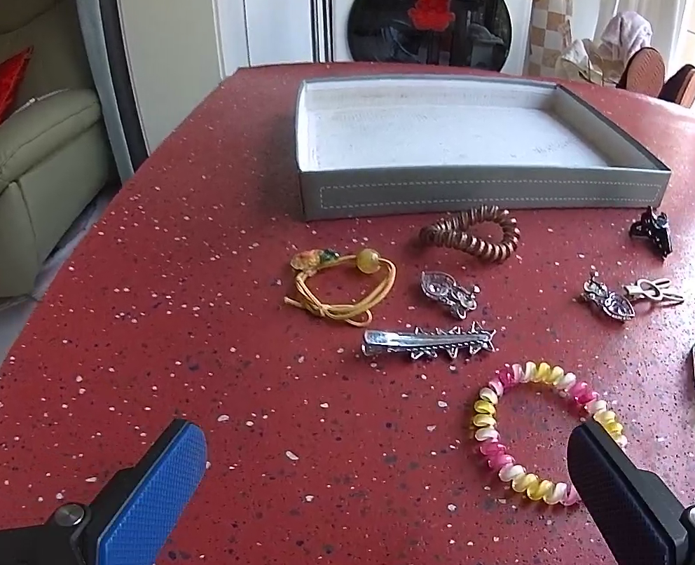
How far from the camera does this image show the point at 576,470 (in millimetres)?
92

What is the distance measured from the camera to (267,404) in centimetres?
18.1

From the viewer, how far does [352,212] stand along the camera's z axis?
0.28 m

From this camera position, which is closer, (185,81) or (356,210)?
(356,210)

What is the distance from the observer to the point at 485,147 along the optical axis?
34.7 centimetres

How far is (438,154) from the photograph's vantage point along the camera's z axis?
0.33 m

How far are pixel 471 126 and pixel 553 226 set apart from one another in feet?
0.53

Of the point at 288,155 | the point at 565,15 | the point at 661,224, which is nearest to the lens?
the point at 661,224

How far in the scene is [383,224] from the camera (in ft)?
0.90

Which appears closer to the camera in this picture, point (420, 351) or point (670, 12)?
point (420, 351)

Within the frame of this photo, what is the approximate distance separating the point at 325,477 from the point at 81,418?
0.13m

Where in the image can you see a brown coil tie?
[471, 233]

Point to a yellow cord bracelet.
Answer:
(342, 282)

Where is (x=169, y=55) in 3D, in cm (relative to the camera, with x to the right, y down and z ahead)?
(-45.5, -56.7, 91.4)

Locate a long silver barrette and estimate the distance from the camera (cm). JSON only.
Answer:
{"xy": [427, 343], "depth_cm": 19.3}

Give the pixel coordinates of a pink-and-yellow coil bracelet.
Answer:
(534,430)

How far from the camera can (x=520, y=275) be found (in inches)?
9.22

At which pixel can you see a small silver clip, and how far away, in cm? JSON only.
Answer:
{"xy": [448, 294], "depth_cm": 21.8}

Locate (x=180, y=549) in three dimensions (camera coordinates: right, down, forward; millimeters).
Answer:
(-66, 99, 133)

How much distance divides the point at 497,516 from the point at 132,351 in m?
0.19

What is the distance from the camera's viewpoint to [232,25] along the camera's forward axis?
100.1 cm

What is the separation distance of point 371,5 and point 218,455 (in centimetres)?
126.3

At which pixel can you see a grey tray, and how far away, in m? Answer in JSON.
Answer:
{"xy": [471, 191], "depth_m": 0.271}
